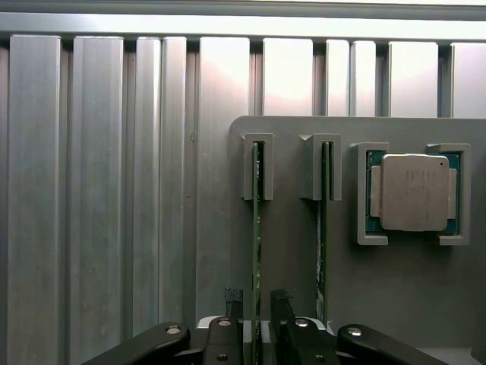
range the grey holder @ (395, 289) to the ram @ (257, 220): 9.8 cm
range the processor @ (414, 192) to the look-alike stick @ (322, 228): 5.5 cm
